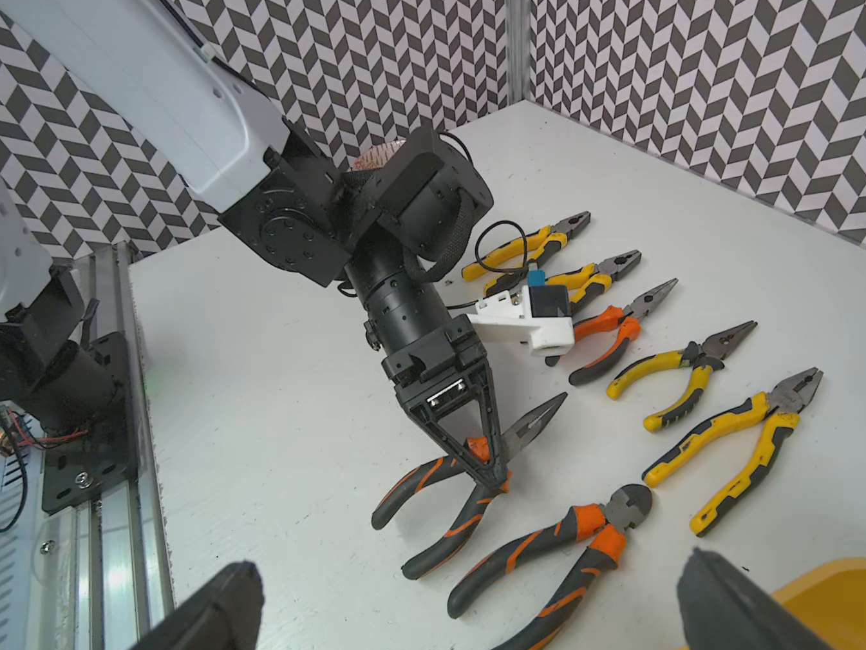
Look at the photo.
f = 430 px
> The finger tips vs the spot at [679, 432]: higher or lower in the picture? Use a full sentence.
In the picture, the finger tips appear lower than the spot at [679, 432].
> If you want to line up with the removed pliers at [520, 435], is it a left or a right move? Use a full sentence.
To bring the tool in line with the removed pliers at [520, 435], nudge it right.
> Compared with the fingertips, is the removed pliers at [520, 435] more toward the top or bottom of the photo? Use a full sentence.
The removed pliers at [520, 435] is nearer the top of the photo than the fingertips.
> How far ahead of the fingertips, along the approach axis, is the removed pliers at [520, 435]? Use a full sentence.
The remaining forward travel before the fingers are even with the removed pliers at [520, 435] is 194 millimeters.
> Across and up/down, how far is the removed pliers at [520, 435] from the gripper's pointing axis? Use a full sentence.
The in-plane displacement from the gripper axis to the removed pliers at [520, 435] amounts to 59 millimeters right and 127 millimeters down.
